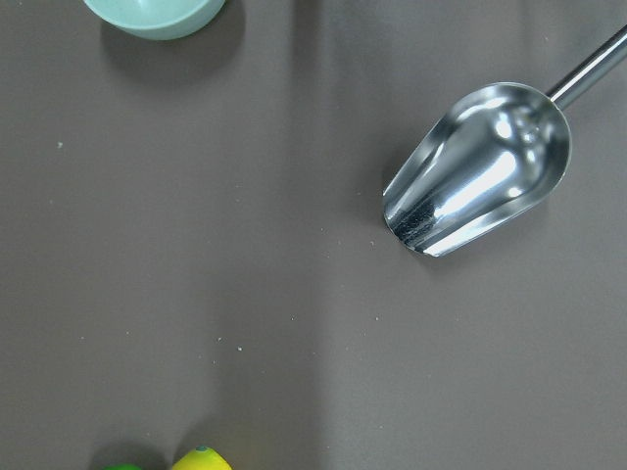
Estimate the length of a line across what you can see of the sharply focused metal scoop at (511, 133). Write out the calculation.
Real span: about 9.3 cm
Endpoints: (484, 87), (546, 194)
Apparent span = sqrt((546 - 484)^2 + (194 - 87)^2) = 124 px
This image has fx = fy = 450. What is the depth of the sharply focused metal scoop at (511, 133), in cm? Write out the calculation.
Depth = focal length * real span / apparent span = 450 * 9.3 / 124 = 33.8 cm
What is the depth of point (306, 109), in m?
0.394
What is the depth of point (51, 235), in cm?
41.0
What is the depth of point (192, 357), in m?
0.390
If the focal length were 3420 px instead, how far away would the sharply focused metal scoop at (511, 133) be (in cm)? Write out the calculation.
Depth = focal length * real span / apparent span = 3420 * 9.3 / 124 = 256.5 cm
